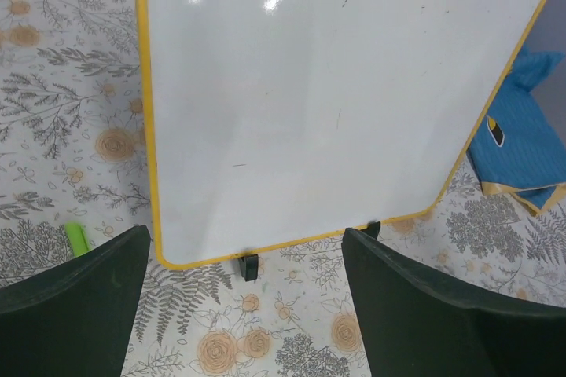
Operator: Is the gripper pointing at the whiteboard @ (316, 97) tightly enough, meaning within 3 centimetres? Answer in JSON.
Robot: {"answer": false}
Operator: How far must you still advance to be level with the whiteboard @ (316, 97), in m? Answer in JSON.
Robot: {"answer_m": 0.145}
